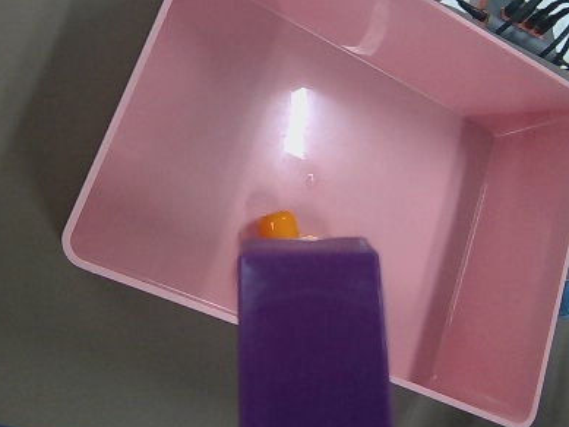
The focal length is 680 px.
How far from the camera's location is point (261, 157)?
0.495 metres

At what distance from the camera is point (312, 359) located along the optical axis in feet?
0.450

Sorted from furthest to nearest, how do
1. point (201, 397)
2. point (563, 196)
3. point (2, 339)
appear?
point (563, 196) → point (201, 397) → point (2, 339)

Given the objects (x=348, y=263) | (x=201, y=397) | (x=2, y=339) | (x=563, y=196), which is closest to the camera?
(x=348, y=263)

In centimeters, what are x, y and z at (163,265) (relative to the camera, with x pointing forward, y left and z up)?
(46.1, 8.2, -3.5)

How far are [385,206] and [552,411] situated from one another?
238 millimetres

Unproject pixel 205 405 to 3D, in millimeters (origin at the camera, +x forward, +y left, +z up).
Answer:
(471, 54, -130)

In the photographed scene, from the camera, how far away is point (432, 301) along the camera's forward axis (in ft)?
1.810

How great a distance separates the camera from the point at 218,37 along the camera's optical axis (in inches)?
19.14

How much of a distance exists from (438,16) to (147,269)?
259 mm

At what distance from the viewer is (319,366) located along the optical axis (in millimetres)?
137

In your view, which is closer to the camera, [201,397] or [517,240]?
[201,397]

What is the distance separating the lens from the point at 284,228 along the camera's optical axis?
1.554 ft

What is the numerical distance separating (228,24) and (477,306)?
28.6cm

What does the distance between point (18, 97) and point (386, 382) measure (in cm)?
36.5

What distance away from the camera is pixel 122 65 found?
457 millimetres

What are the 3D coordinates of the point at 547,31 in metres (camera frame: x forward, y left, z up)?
(0.736, -0.286, 0.198)

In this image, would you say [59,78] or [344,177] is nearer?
[59,78]

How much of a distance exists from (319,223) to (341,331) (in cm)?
37.5

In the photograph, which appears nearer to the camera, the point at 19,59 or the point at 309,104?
the point at 19,59

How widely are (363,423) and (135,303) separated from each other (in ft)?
1.114

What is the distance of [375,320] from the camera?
138mm

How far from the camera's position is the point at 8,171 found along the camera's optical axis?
16.69 inches
